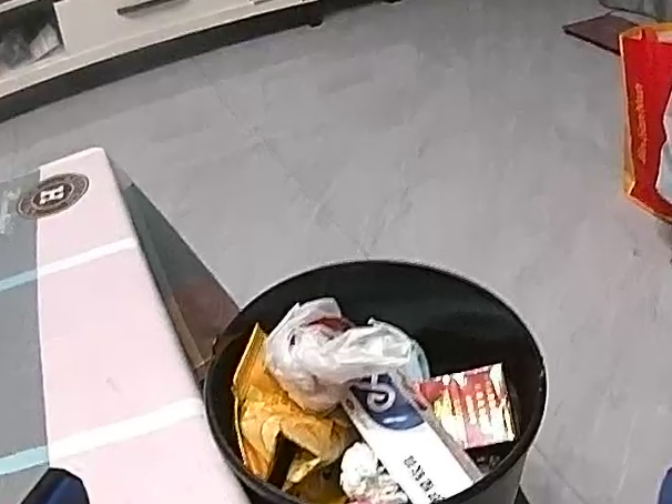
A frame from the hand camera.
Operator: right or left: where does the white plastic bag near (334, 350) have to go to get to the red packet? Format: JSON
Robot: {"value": "right"}
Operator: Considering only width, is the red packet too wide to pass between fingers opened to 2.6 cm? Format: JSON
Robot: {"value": true}
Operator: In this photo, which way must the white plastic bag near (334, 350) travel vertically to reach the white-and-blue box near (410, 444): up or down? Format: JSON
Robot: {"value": "down"}
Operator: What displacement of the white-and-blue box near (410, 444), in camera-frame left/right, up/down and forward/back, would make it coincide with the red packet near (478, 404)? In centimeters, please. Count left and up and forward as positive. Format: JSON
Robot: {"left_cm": -4.8, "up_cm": 2.2, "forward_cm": 2.6}
